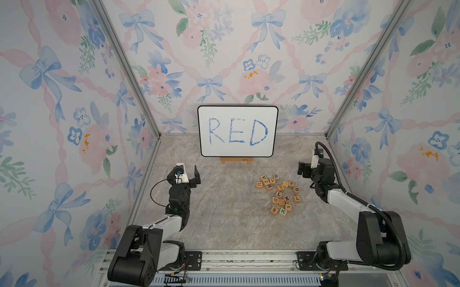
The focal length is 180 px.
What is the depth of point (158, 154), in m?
1.139
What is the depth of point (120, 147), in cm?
87.0
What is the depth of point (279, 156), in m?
1.127
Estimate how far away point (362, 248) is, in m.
0.463
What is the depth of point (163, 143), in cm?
120.2
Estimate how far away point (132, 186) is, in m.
0.973
